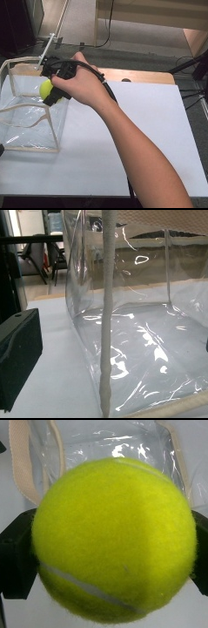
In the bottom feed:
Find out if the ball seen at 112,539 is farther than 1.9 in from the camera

yes

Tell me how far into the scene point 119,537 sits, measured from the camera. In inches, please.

~2.6 in

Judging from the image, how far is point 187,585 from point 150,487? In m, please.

~0.298 m

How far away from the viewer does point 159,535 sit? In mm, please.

~68 mm

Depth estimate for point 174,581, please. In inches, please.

~2.8 in

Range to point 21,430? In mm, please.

~178 mm

